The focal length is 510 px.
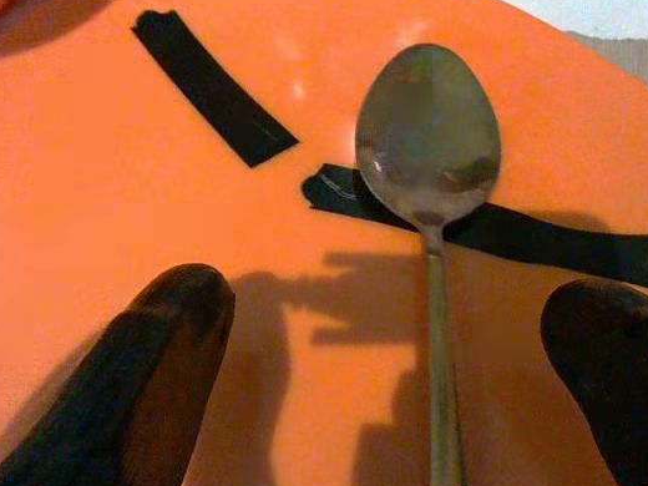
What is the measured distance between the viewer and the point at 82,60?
0.153 m

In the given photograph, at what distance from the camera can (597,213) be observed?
124mm

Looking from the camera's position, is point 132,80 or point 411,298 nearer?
point 411,298

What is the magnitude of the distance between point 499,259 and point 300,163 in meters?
0.056

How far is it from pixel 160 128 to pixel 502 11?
113mm

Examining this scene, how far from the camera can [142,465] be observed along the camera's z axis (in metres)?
0.066

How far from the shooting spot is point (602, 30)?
184 mm

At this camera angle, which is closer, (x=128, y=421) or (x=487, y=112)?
(x=128, y=421)

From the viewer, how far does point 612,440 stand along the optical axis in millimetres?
79

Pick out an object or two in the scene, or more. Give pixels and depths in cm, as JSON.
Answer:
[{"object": "spoon", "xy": [428, 162], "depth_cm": 12.6}]

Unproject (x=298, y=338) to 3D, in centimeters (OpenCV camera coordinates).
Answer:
(-0.6, 2.1, 11.3)

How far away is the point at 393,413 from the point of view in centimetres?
10.2

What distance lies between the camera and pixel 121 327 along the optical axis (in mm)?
73

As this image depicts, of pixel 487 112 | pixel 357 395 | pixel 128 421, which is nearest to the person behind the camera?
pixel 128 421

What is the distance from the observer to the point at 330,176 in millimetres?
132

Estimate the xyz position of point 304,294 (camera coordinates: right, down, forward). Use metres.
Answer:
(-0.004, 0.012, 0.118)

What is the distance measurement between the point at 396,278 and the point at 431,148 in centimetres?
3.5

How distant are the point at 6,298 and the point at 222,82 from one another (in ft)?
0.258
